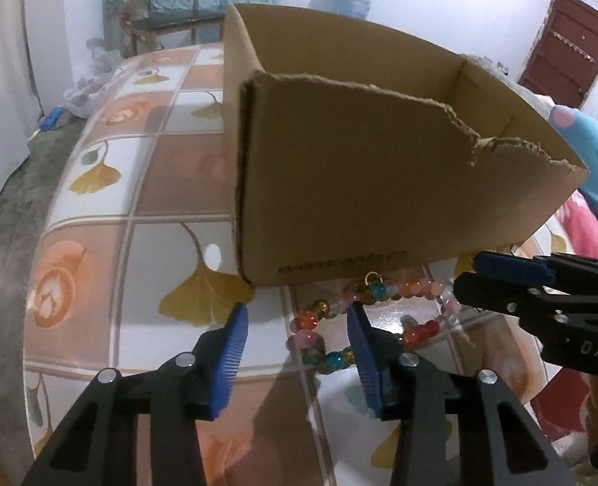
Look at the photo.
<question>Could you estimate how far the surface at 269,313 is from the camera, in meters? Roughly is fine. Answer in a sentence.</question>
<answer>The surface at 269,313 is at a depth of 0.14m.</answer>
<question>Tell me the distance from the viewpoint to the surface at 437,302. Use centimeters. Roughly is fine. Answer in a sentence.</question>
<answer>From the viewpoint of this photo, the surface at 437,302 is 16cm away.</answer>
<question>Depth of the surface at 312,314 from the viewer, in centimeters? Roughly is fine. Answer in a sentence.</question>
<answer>The distance between the lens and the surface at 312,314 is 14cm.</answer>
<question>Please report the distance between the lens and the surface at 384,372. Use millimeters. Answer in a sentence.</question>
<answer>Measured from the camera, the surface at 384,372 is 74mm away.</answer>
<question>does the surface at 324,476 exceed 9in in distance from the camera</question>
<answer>No.</answer>
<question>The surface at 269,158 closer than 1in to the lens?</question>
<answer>No.</answer>
